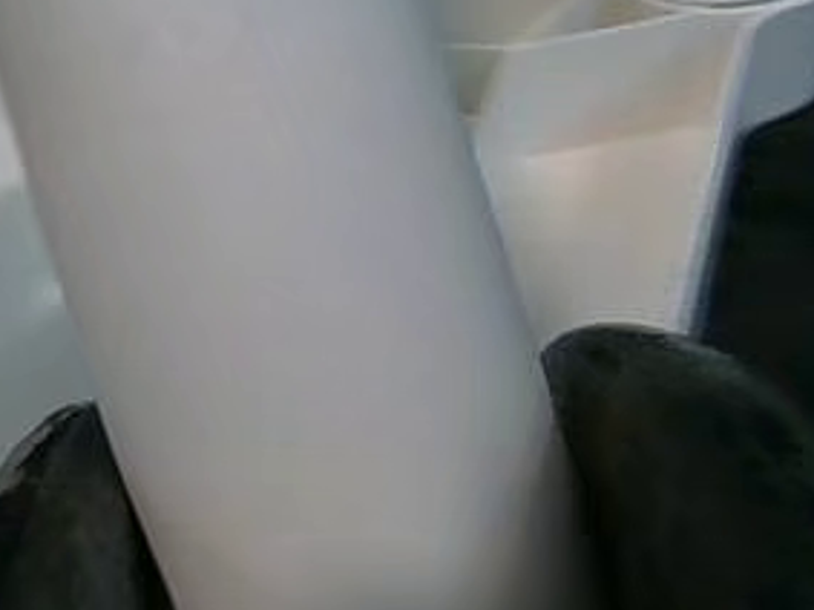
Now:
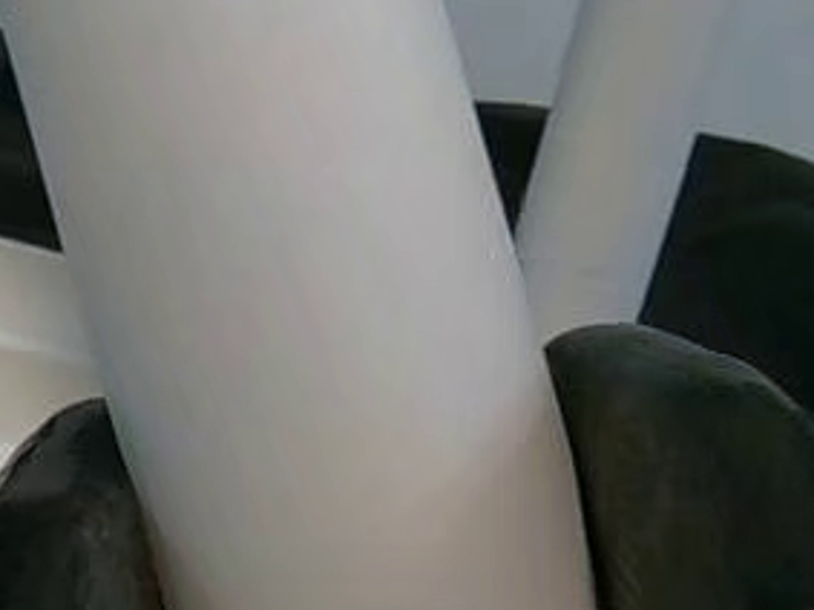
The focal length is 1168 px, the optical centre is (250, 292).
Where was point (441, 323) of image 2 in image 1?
moved
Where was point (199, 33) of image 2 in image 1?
moved
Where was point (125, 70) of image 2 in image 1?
moved
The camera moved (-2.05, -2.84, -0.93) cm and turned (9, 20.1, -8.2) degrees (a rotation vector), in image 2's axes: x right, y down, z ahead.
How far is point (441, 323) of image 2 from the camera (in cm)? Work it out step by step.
Same point in image 1: it moved, so can't triangulate
Depth ≈ 7.5 cm
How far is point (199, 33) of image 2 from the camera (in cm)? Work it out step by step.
Same point in image 1: it moved, so can't triangulate
Depth ≈ 7.2 cm
